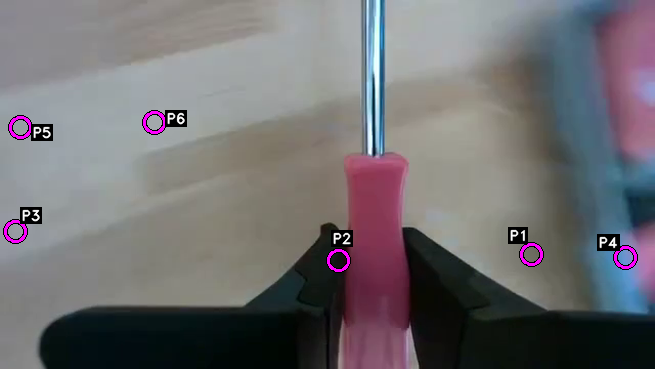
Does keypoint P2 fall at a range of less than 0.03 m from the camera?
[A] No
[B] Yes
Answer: A
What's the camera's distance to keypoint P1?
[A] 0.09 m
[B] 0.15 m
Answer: B
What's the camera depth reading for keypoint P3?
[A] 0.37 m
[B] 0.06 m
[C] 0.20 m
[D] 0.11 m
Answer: D
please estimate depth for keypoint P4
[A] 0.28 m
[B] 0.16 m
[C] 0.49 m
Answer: B
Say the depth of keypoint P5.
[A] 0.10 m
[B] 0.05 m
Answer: A
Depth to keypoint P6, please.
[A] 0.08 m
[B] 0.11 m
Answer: B
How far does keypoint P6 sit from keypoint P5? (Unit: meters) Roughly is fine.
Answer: 0.04 m
